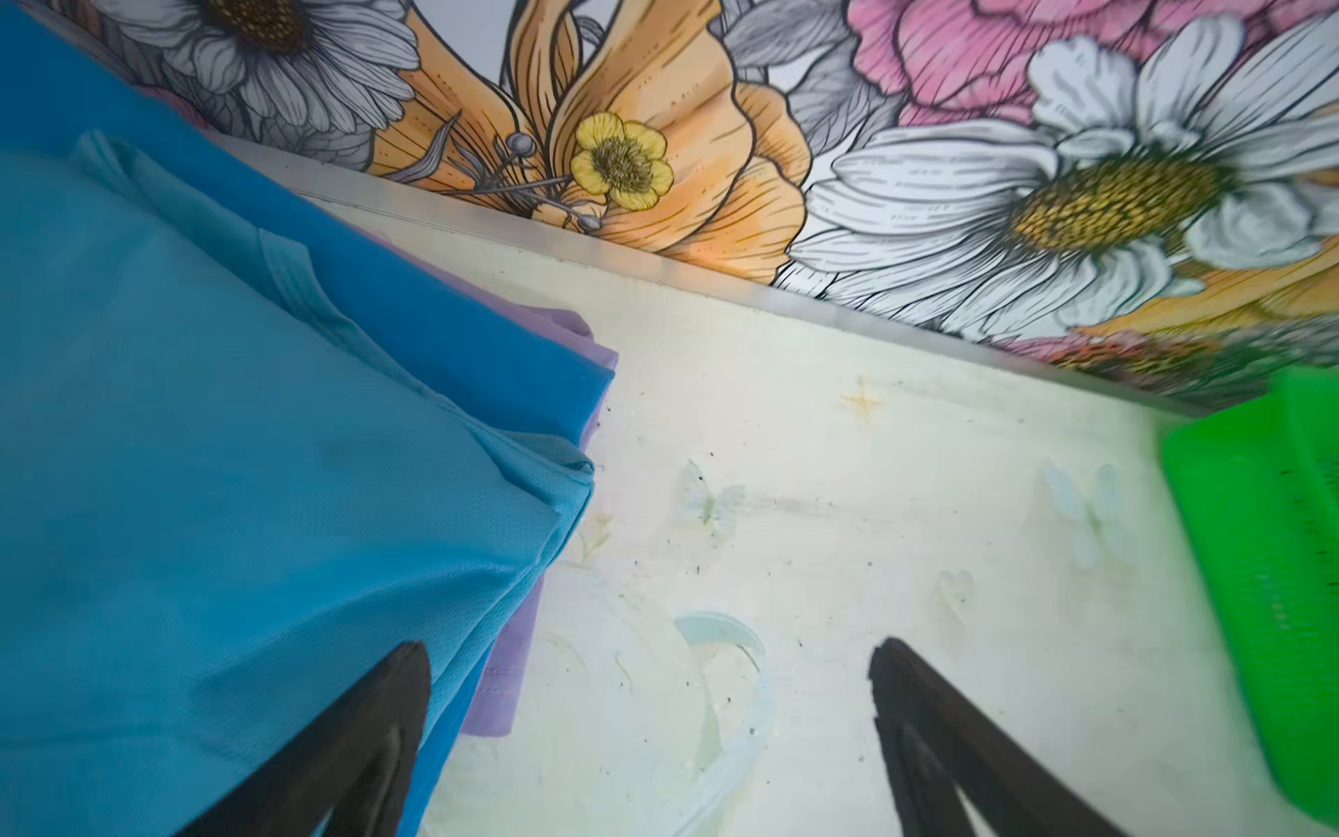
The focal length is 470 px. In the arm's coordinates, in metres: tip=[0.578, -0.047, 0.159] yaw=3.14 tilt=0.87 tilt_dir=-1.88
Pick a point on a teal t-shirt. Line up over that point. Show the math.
Teal t-shirt: pixel (217, 471)
Spot straight below the gripper: (544, 624)
Gap right in the picture ≈ -0.104 m
Gap up in the picture ≈ 0.044 m
Picture right, in the arm's axes = (cos(yaw), sin(yaw)) = (cos(3.14), sin(3.14)) = (-1.000, 0.002)
Picture up, in the arm's axes = (-sin(yaw), cos(yaw)) = (-0.002, -1.000)
Move = gap right * picture right + gap up * picture up = -0.104 * (-1.000, 0.002) + 0.044 * (-0.002, -1.000) = (0.104, -0.044) m
New position = tip + move = (0.578, -0.047) + (0.104, -0.044) = (0.682, -0.091) m
Length of the move = sqrt(0.104^2 + (-0.044)^2) = 0.113 m
Already lined up (within 0.02 m)? 0.113 >= 0.02, so no
